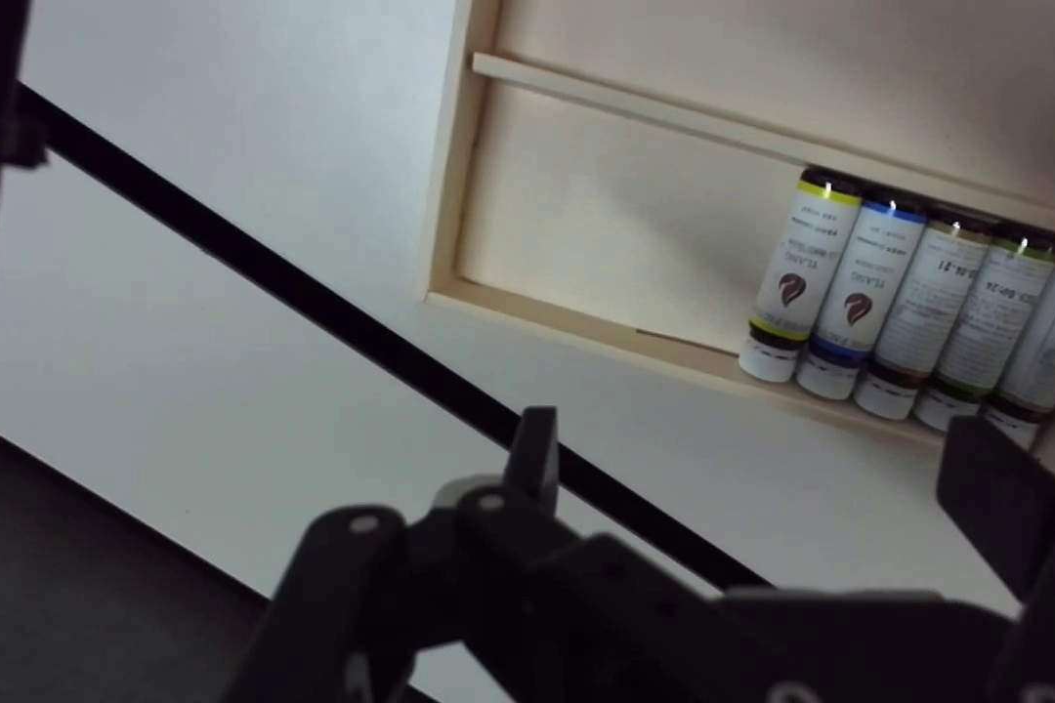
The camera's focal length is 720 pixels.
the blue-banded bottle @ column 862, row 278 estimated length:
7.6 cm
est. length of the yellow-banded bottle @ column 802, row 265:
7.7 cm
the blue-banded bottle @ column 862, row 278 width:
2.3 cm
